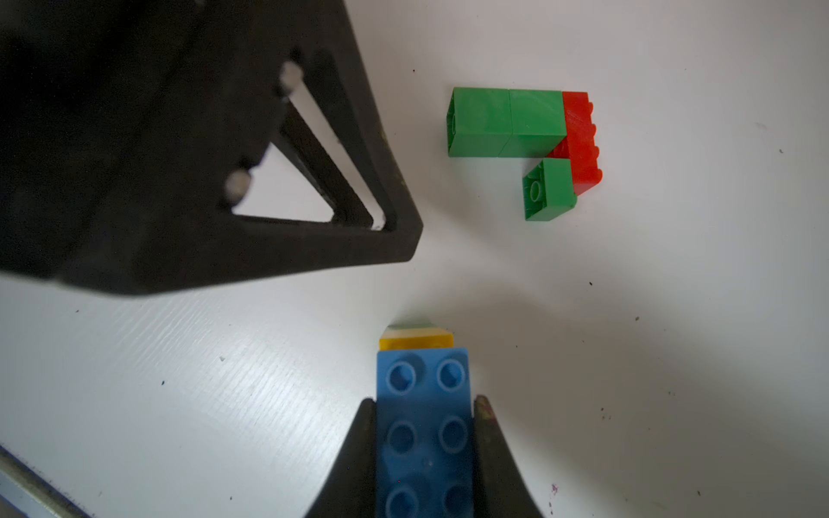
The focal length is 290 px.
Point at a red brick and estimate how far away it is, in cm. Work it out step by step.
Pixel: (581, 134)
Edge pixels: (565, 91), (579, 195)
Size in pixels = sqrt((579 - 565)**2 + (195 - 91)**2) = 105 px
Physical size ~ 7.1 cm
Distance from the camera = focal length * physical size / size in pixels = 290 * 7.1 / 105 = 19.6 cm
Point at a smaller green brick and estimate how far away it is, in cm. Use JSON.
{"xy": [549, 190], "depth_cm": 19.2}
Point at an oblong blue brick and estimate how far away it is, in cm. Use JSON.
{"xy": [423, 430], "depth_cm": 8.4}
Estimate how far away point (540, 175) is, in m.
0.20
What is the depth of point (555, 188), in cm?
19.2
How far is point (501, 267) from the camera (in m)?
0.21
